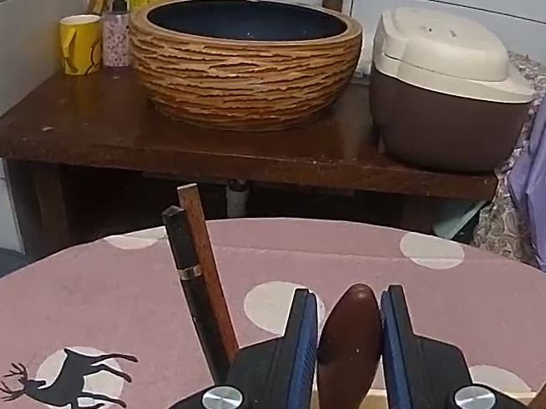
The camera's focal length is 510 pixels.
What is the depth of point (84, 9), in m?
0.971
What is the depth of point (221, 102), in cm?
69.8
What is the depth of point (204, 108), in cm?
70.7
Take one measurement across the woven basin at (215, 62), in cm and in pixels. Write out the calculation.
Physical span: about 34.1 cm
Opposite edges: (131, 58), (354, 69)
Span in the image = sqrt((354 - 131)^2 + (69 - 58)^2) = 223 px
